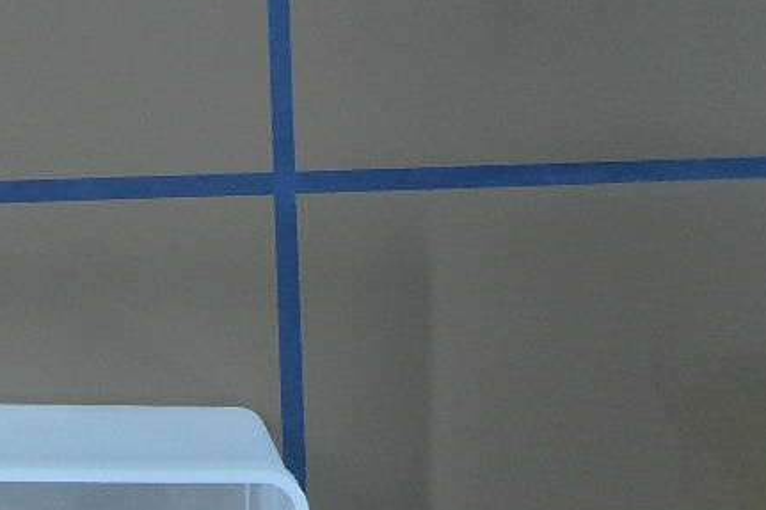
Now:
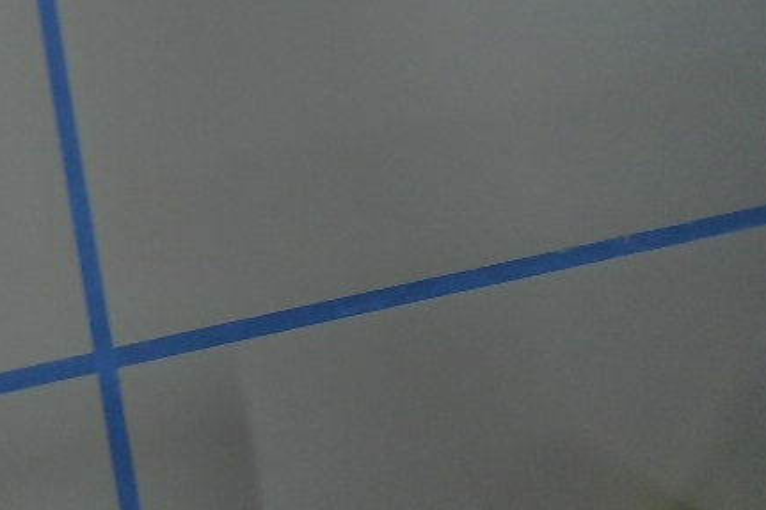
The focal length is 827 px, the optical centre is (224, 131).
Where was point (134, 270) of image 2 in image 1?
[331, 94]
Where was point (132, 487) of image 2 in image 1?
[293, 318]
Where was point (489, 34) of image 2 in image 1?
out of view
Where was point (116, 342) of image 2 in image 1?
[299, 166]
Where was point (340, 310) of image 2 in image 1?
[547, 175]
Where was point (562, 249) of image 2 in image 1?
out of view
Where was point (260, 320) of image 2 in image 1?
[458, 171]
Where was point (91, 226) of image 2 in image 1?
[292, 38]
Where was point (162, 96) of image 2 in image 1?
out of view
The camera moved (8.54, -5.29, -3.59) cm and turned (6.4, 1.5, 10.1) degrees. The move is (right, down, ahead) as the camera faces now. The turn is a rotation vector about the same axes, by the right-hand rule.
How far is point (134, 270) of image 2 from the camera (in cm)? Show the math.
In image 1: (331, 94)
Lens distortion: small
Corrected for the turn = (331, 94) rotated by (-6.4, -1.5, -10.1) degrees = (309, 170)
Parallax in x = 309 − 134 = 175 px
Pixels from centre = 309 − 224 = 85 px
Depth = (focal length × move right − pixels from centre × move ahead) / parallax = (827 × 8.54 − 85 × (-3.59)) / 175 = (7062.58 − (-305.15)) / 175 = 7367.73 / 175 = 42.1 cm
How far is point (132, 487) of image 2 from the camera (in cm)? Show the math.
In image 1: (293, 318)
Lens distortion: small
Corrected for the turn = (293, 318) rotated by (-6.4, -1.5, -10.1) degrees = (314, 403)
Parallax in x = 314 − 132 = 182 px
Pixels from centre = 314 − 224 = 90 px
Depth = (focal length × move right − pixels from centre × move ahead) / parallax = (827 × 8.54 − 90 × (-3.59)) / 182 = (7062.58 − (-323.1)) / 182 = 7385.68 / 182 = 40.6 cm
